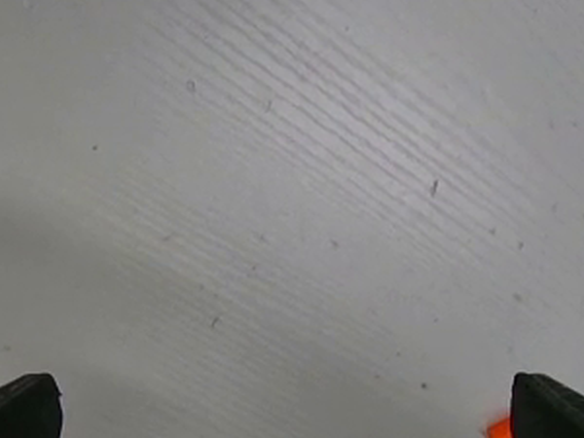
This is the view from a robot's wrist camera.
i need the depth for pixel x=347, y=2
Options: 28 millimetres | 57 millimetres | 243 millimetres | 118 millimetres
243 millimetres
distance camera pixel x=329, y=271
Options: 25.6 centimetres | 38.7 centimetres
25.6 centimetres
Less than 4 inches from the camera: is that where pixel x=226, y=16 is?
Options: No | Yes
No
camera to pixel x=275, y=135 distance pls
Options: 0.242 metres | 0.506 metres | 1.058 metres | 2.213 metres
0.242 metres
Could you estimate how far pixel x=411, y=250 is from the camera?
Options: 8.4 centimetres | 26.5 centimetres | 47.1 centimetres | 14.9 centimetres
26.5 centimetres
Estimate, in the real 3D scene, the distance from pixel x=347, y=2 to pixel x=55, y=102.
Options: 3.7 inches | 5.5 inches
3.7 inches
